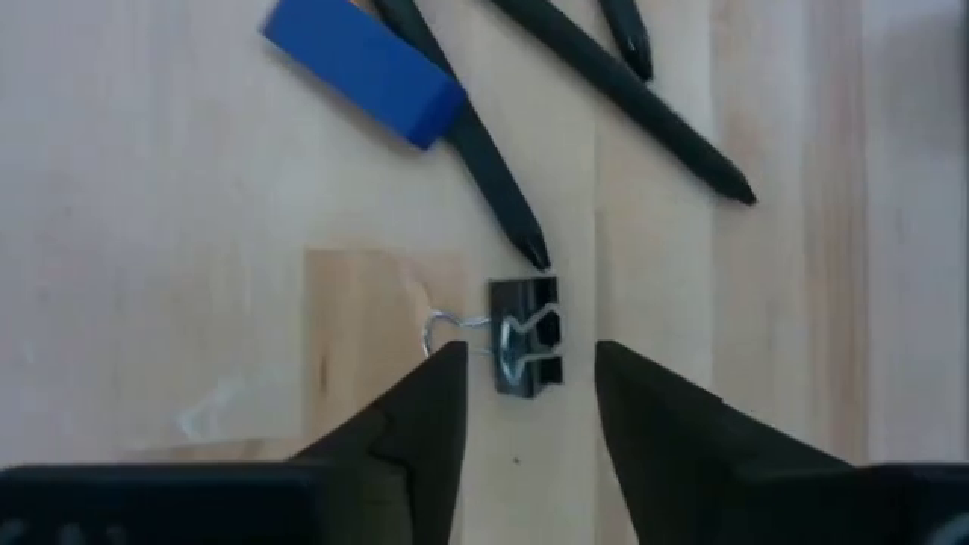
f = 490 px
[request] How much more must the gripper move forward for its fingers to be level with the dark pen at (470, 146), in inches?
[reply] 2.0 inches
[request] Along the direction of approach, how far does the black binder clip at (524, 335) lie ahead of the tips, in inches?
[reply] 1.2 inches
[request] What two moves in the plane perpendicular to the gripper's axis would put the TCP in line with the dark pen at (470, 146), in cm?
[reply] left: 1.6 centimetres, then up: 4.2 centimetres
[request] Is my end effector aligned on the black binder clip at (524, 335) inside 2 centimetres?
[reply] yes
